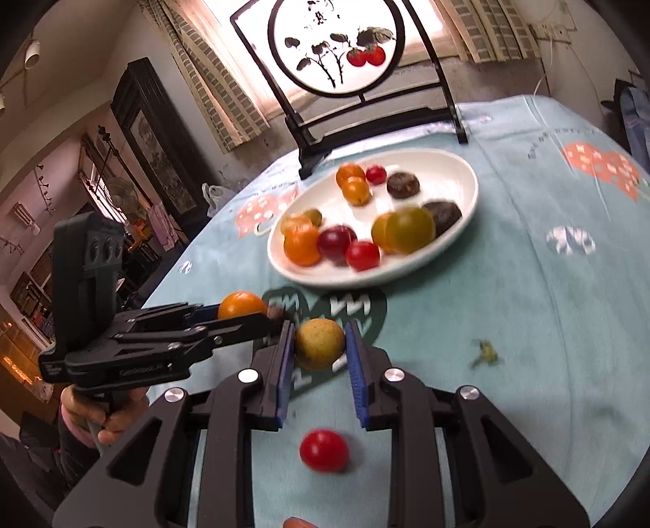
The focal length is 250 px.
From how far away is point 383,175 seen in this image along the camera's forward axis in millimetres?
331

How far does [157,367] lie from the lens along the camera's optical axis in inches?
3.96

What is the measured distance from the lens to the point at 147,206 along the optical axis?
1.878m

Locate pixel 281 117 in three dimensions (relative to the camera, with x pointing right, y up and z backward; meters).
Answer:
(-0.212, 0.775, -1.142)

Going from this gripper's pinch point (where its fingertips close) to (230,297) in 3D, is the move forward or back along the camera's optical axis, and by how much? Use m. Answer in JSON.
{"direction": "forward", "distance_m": 0.044}

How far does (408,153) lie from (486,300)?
0.819ft

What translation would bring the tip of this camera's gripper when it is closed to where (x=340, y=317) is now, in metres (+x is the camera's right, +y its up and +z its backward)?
(0.015, -0.009, -0.085)

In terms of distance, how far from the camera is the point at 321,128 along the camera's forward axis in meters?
1.106

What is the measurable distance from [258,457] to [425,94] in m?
1.183

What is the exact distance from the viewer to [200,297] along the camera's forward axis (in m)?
0.359

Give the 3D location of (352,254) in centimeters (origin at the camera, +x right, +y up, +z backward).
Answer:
(2.6, 0.9, -21.4)

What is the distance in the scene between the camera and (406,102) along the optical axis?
0.862m

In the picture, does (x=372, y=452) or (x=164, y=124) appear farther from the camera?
(x=164, y=124)

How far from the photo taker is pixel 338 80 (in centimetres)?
41.2

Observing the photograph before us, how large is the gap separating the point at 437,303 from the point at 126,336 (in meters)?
0.218

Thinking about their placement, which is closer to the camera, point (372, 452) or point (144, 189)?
point (372, 452)

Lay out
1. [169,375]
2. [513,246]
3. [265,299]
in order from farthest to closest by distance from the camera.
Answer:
1. [265,299]
2. [513,246]
3. [169,375]

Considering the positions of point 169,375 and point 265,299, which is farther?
point 265,299

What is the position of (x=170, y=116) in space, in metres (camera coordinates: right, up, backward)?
(-1.013, 0.997, -1.226)

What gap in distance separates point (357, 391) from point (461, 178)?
0.252 m

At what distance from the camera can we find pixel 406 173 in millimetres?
284

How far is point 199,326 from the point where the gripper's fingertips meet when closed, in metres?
0.077

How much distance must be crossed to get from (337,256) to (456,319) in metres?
0.122

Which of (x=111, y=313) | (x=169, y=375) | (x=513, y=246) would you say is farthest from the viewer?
(x=513, y=246)

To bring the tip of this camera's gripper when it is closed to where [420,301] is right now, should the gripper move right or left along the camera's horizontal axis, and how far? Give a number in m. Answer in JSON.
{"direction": "right", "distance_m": 0.076}

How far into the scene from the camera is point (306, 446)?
118 mm

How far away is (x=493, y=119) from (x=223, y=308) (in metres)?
0.563
